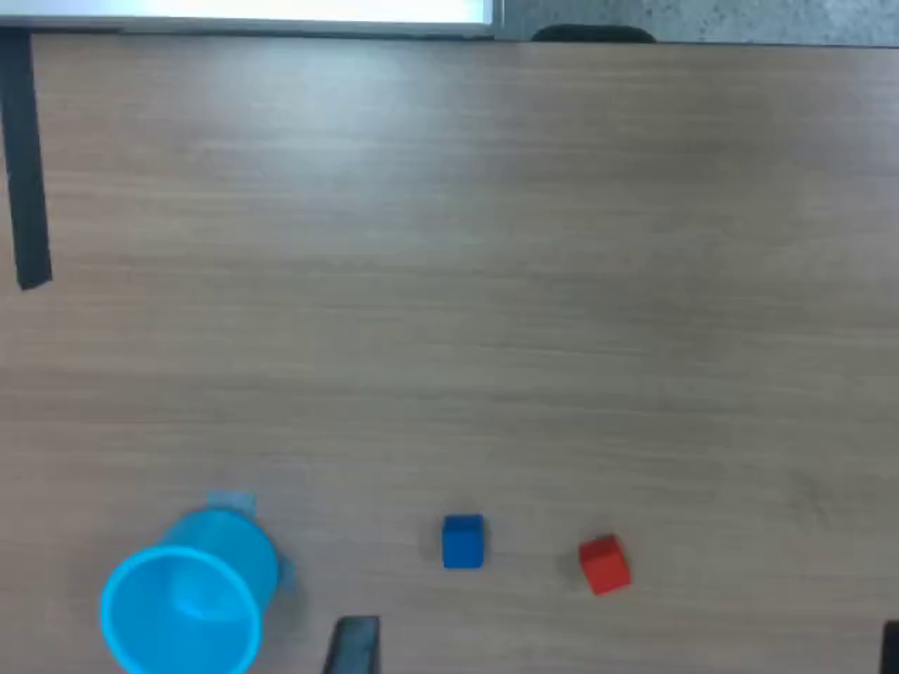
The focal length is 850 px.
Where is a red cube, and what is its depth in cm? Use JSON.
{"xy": [604, 562], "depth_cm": 54.8}
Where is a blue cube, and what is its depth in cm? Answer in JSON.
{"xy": [464, 530], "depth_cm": 55.5}
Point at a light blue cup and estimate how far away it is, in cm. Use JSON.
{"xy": [186, 603], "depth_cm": 59.7}
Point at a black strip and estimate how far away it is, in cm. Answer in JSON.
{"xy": [38, 260], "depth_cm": 55.2}
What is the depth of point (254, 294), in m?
0.55
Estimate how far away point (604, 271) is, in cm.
53.0
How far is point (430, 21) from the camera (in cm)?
45.7
